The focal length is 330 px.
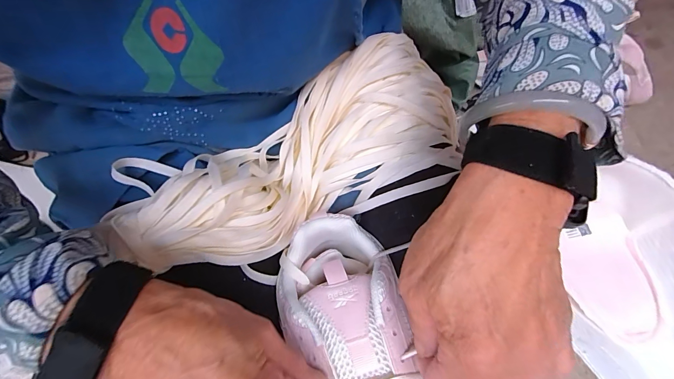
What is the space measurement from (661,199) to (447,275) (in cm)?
22.3

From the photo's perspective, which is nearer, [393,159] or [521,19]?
[521,19]

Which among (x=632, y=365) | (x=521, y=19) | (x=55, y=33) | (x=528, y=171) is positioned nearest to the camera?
(x=528, y=171)

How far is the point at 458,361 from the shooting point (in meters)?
0.148

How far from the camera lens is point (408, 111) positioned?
0.276 meters

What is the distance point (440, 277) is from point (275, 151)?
7.99 inches

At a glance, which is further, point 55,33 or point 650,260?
point 650,260

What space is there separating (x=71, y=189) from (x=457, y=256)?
31.2cm

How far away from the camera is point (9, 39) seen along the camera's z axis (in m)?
0.191

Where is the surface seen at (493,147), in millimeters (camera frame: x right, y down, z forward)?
(72, -19, 150)

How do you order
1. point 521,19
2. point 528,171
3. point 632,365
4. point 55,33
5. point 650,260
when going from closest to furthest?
1. point 528,171
2. point 521,19
3. point 55,33
4. point 632,365
5. point 650,260

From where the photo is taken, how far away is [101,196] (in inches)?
10.78

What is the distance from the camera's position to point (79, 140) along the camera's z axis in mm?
277

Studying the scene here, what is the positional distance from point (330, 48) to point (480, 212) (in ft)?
0.539

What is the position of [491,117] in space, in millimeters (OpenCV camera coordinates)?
(76, -35, 161)

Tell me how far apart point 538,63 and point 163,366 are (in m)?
0.215

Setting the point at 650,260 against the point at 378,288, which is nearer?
the point at 378,288

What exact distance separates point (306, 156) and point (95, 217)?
0.599ft

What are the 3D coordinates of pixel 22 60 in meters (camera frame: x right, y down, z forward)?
(-0.197, -0.081, 0.205)

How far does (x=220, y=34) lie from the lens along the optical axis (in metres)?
0.197

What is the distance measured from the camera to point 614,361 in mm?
220

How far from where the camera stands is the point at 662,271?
25.7cm

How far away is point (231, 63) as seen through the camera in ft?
0.703
